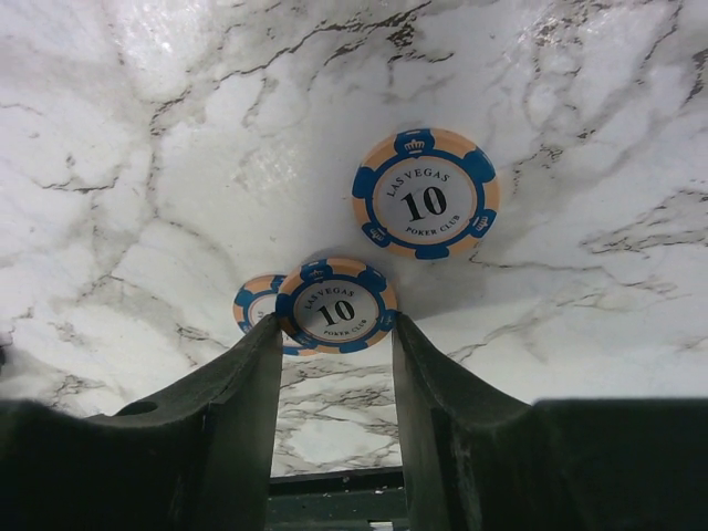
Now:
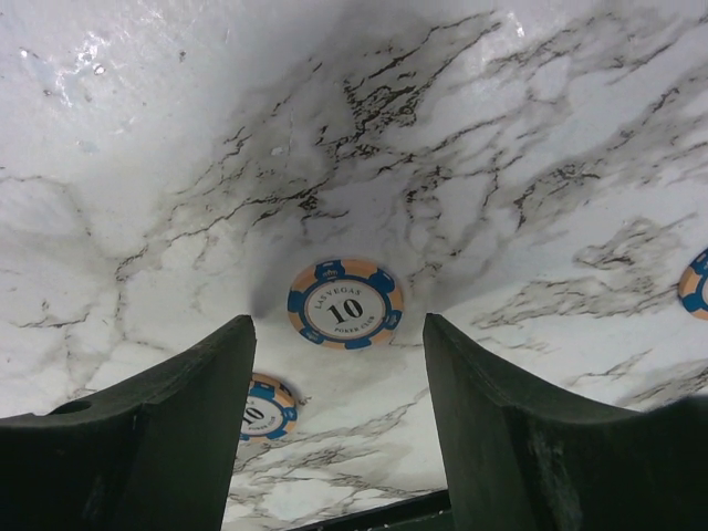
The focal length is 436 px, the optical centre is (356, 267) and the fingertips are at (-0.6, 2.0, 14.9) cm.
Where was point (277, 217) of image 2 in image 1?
[357, 54]
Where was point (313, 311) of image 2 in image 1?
[383, 202]
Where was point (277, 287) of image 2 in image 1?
[344, 162]
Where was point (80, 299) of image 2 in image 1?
[109, 157]
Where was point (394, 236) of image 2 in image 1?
[505, 101]
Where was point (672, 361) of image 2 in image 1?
out of view
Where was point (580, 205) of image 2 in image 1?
out of view
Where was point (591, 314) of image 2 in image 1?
out of view
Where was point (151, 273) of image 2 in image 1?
[192, 128]
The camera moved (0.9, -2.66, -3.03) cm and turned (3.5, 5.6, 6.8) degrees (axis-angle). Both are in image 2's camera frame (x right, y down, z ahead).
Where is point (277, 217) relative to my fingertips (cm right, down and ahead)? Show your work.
In image 1: (357, 54)
Lens distortion: small
With the camera's turn undone = (357, 54) rotated by (-3.5, -5.6, -6.8) degrees = (292, 88)
Disparity in y = 88 − 217 = -129 px
Pixels from centre = 88 − 267 = -179 px
Depth = (focal length × move down − pixels from centre × move ahead) / disparity = (436 × (-2.66) − (-179) × (-3.03)) / (-129) = (-1159.76 − 542.37) / (-129) = -1702.13 / (-129) = 13.2 cm
Right of the camera = (x − centre x) × depth / focal length = (277 − 356) × 13.2 / 436 = -2.4 cm
Down from the camera = (y − centre y) × depth / focal length = (217 − 267) × 13.2 / 436 = -1.5 cm
Offset = (right, down, depth) − fingertips = (-2.4, -1.5, 13.2) − (-0.6, 2.0, 14.9) = (-1.8, -3.5, -1.7) cm
Between the fingers? no
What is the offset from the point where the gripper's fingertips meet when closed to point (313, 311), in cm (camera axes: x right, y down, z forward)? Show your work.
In image 1: (383, 202)
Lens distortion: small
With the camera's turn undone = (383, 202) rotated by (-3.5, -5.6, -6.8) degrees = (334, 229)
Disparity in y = 229 − 311 = -82 px
Pixels from centre = 229 − 267 = -38 px
Depth = (focal length × move down − pixels from centre × move ahead) / disparity = (436 × (-2.66) − (-38) × (-3.03)) / (-82) = (-1159.76 − 115.14) / (-82) = -1274.9 / (-82) = 15.5 cm
Right of the camera = (x − centre x) × depth / focal length = (313 − 356) × 15.5 / 436 = -1.5 cm
Down from the camera = (y − centre y) × depth / focal length = (311 − 267) × 15.5 / 436 = 1.6 cm
Offset = (right, down, depth) − fingertips = (-1.5, 1.6, 15.5) − (-0.6, 2.0, 14.9) = (-0.9, -0.4, 0.6) cm
Between the fingers? maybe
